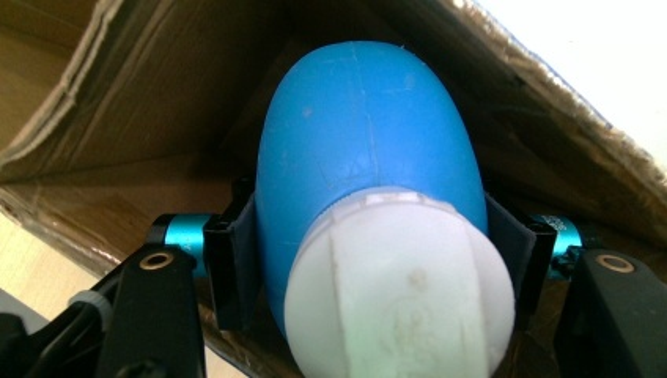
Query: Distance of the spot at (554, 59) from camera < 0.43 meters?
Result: Yes
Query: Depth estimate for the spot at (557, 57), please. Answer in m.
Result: Around 0.23 meters.
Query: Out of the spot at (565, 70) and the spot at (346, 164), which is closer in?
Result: The spot at (346, 164) is closest.
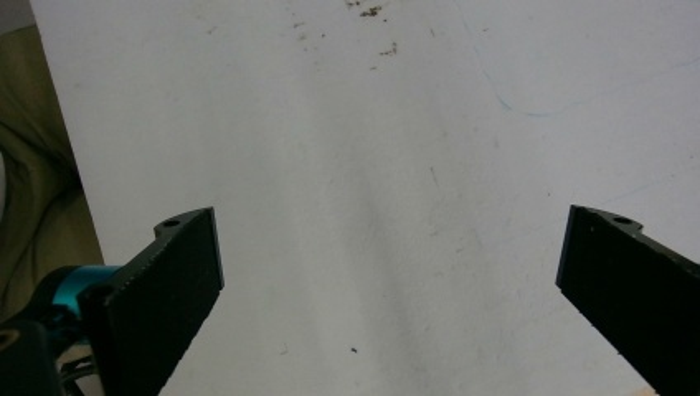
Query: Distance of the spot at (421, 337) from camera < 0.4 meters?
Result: Yes
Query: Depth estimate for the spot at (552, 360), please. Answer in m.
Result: Around 0.24 meters.
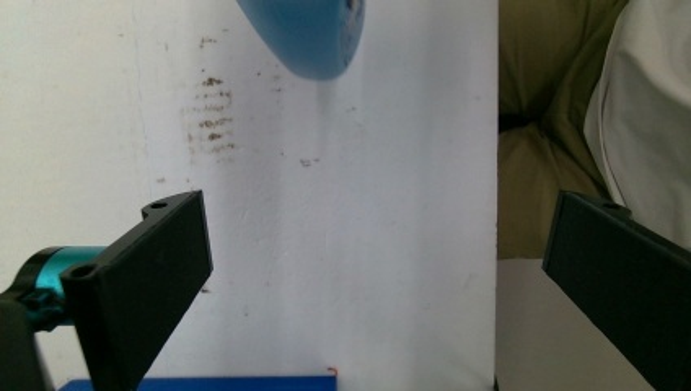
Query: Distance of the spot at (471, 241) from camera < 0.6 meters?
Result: Yes
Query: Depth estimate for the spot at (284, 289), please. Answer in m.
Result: Around 0.31 meters.
